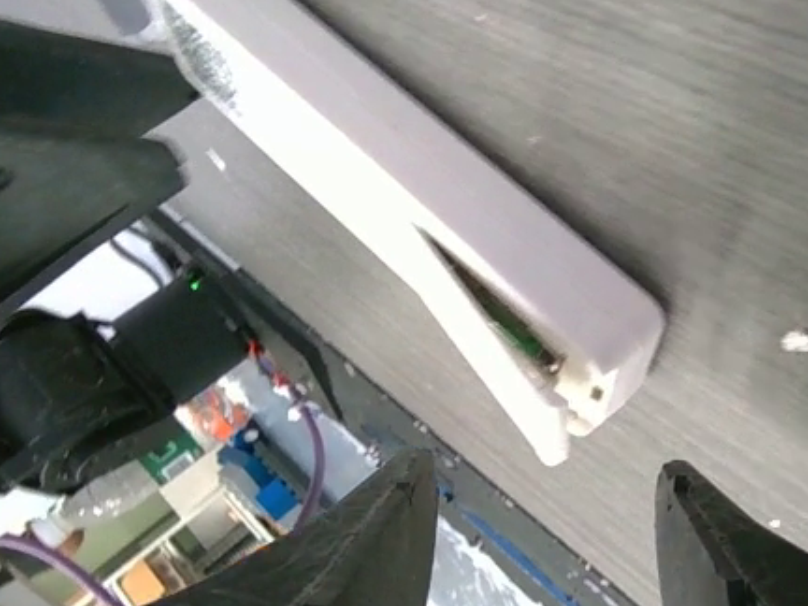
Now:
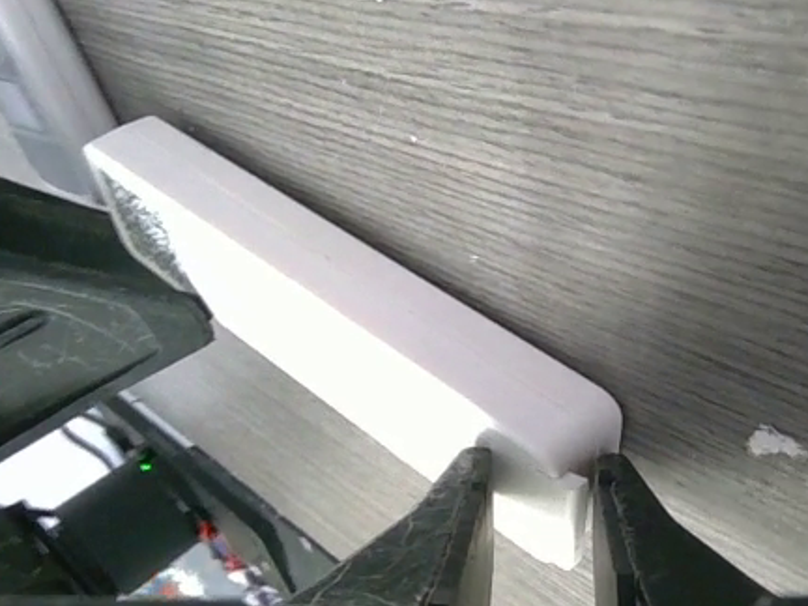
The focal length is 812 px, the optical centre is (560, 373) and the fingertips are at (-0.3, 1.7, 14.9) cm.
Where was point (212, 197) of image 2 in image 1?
[274, 42]
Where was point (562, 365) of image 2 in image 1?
[610, 264]
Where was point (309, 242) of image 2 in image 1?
[372, 106]
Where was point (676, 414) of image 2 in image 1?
[716, 306]
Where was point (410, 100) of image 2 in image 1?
out of view
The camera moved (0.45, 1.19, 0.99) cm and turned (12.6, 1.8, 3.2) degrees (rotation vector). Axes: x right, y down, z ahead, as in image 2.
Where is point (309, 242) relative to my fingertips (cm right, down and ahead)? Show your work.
Same point in image 1: (372, 106)
Lens distortion: small
Without the rotation = (372, 106) rotated by (-12.6, -1.8, -3.2) degrees = (345, 303)
Disparity in y = 303 - 242 = 61 px
Pixels from centre = 303 - 373 = -70 px
Depth = (focal length * move down - pixels from centre * move ahead) / disparity = (812 * 1.19 - (-70) * 0.99) / 61 = (966.28 - (-69.3)) / 61 = 1035.58 / 61 = 17.0 cm
Right of the camera = (x - centre x) * depth / focal length = (309 - 560) * 17.0 / 812 = -5.3 cm
Down from the camera = (y - centre y) * depth / focal length = (242 - 373) * 17.0 / 812 = -2.7 cm
From the fingertips = (right, down, depth) - fingertips = (-5.3, -2.7, 17.0) - (-0.3, 1.7, 14.9) = (-5.0, -4.4, 2.1) cm
Would closing now pinch that exact spot? no
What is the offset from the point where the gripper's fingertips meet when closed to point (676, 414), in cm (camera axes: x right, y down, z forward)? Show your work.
Same point in image 1: (716, 306)
Lens distortion: small
Without the rotation = (716, 306) rotated by (-12.6, -1.8, -3.2) degrees = (691, 477)
Disparity in y = 477 - 414 = 63 px
Pixels from centre = 477 - 373 = 104 px
Depth = (focal length * move down - pixels from centre * move ahead) / disparity = (812 * 1.19 - 104 * 0.99) / 63 = (966.28 - 102.96) / 63 = 863.32 / 63 = 13.7 cm
Right of the camera = (x - centre x) * depth / focal length = (676 - 560) * 13.7 / 812 = 2.0 cm
Down from the camera = (y - centre y) * depth / focal length = (414 - 373) * 13.7 / 812 = 0.7 cm
From the fingertips = (right, down, depth) - fingertips = (2.0, 0.7, 13.7) - (-0.3, 1.7, 14.9) = (2.3, -1.0, -1.2) cm
Would closing now pinch that exact spot? maybe
